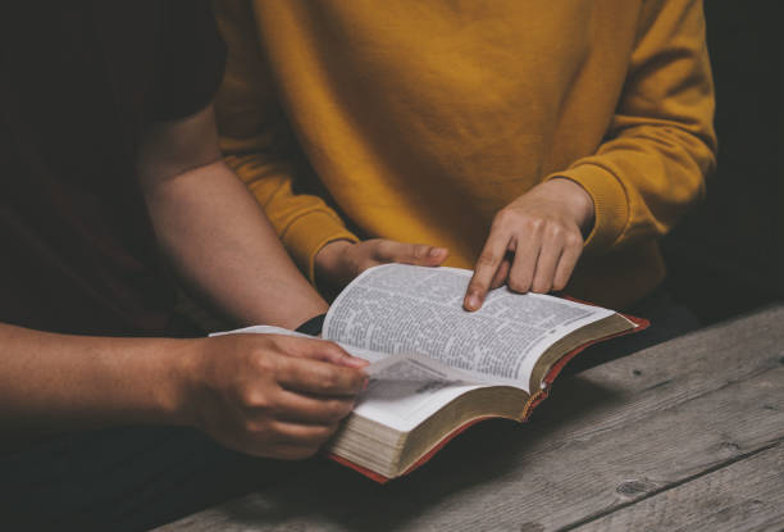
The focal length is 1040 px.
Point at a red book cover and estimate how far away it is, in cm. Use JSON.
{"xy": [527, 408], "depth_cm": 75.6}
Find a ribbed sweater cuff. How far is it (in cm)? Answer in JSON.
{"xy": [601, 203], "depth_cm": 99.3}
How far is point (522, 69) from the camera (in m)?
1.060
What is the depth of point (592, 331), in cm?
80.6
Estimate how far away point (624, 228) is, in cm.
102.7
